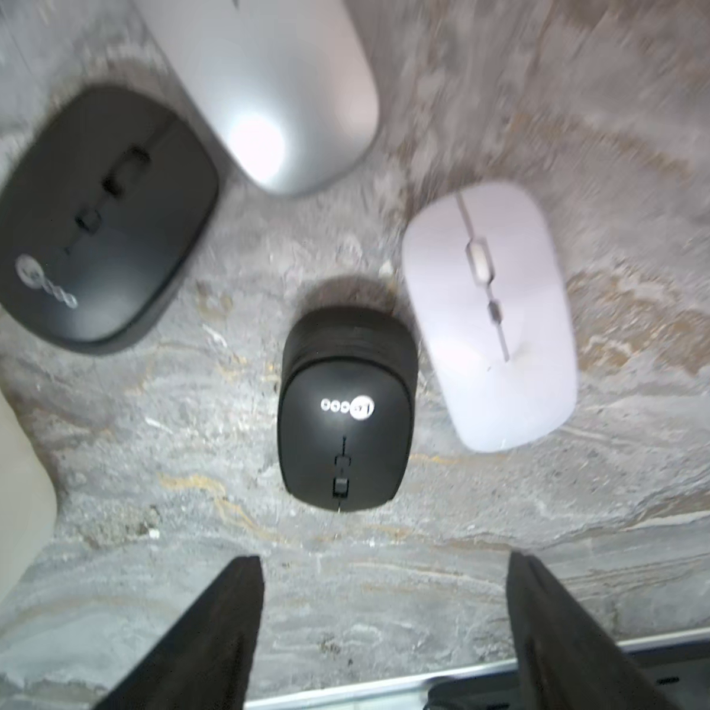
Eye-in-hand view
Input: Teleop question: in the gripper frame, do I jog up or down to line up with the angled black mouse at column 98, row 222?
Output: up
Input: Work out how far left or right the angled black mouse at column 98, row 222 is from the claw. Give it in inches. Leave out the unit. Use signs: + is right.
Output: -3.9
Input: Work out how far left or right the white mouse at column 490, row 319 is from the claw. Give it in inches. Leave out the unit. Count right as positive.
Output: 1.5
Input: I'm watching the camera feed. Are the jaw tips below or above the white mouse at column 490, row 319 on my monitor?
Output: below
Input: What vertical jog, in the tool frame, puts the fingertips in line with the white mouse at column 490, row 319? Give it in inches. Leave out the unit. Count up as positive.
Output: 1.2
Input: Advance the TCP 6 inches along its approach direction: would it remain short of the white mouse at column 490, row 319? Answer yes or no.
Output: no
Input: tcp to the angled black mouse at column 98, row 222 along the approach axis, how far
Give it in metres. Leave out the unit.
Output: 0.076
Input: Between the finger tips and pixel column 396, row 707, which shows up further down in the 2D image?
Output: pixel column 396, row 707
